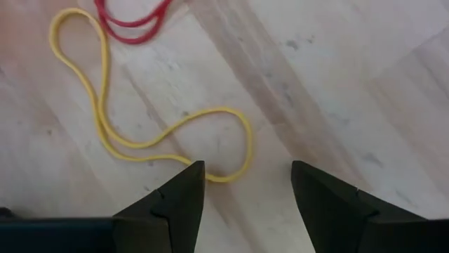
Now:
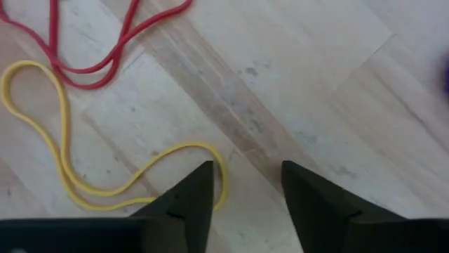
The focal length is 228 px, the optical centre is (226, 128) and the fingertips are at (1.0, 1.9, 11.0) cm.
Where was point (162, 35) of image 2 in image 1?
out of view
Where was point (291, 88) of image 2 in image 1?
[330, 68]
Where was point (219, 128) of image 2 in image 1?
[252, 98]
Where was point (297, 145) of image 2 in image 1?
[327, 126]
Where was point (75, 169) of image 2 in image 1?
[109, 119]
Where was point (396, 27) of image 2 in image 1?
out of view
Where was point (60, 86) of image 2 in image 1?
[104, 37]
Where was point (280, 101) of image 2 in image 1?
[318, 79]
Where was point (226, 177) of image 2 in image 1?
[251, 146]
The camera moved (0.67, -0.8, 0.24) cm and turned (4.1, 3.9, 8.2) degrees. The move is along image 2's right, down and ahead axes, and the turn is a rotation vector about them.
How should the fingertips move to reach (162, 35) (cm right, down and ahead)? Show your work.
Same point in image 1: out of view, so can't triangulate
Estimated depth ~ 11.4 cm
Right of the camera = (x - centre x) * depth / focal length = (162 - 226) * 11.4 / 228 = -3.2 cm
Down from the camera = (y - centre y) * depth / focal length = (35 - 128) * 11.4 / 228 = -4.7 cm
Offset = (right, down, depth) - fingertips = (-3.2, -4.7, 11.4) - (1.0, 1.9, 11.0) = (-4.2, -6.6, 0.4) cm
Between the fingers? no
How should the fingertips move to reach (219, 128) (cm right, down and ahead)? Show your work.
Same point in image 1: (252, 98)
Lens distortion: small
With the camera's turn undone = (252, 98) rotated by (-4.1, -3.9, -8.2) degrees = (233, 112)
Disparity in y = 112 - 128 = -16 px
Pixels from centre = 112 - 128 = -16 px
Depth = (focal length * move down - pixels from centre * move ahead) / disparity = (228 * (-0.8) - (-16) * 0.24) / (-16) = (-182.4 - (-3.84)) / (-16) = -178.56 / (-16) = 11.2 cm
Right of the camera = (x - centre x) * depth / focal length = (219 - 226) * 11.2 / 228 = -0.3 cm
Down from the camera = (y - centre y) * depth / focal length = (128 - 128) * 11.2 / 228 = 0.0 cm
Offset = (right, down, depth) - fingertips = (-0.3, 0.0, 11.2) - (1.0, 1.9, 11.0) = (-1.3, -1.9, 0.2) cm
Between the fingers? maybe
